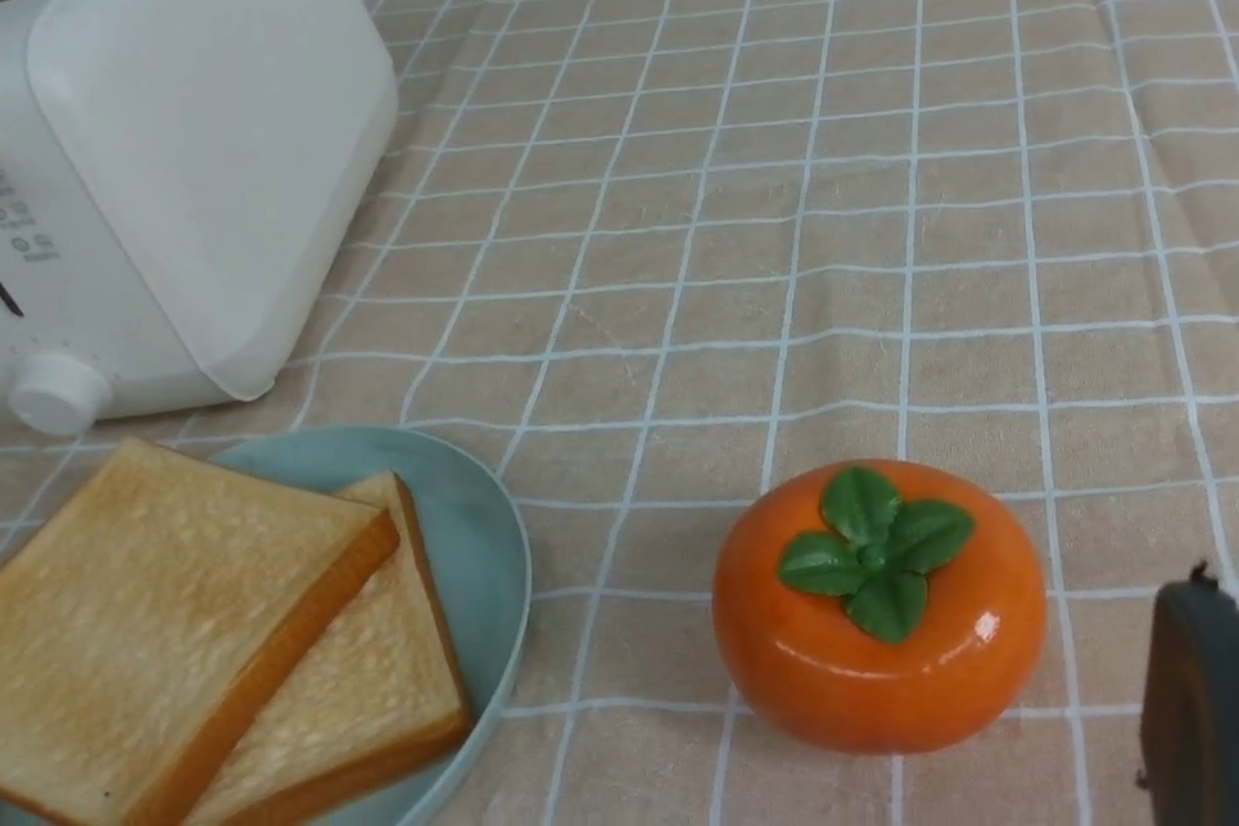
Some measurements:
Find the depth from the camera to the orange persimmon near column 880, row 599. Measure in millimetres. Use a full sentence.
Seen from the camera, the orange persimmon near column 880, row 599 lies at a depth of 294 millimetres.

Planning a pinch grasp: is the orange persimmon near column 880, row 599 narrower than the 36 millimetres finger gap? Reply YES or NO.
NO

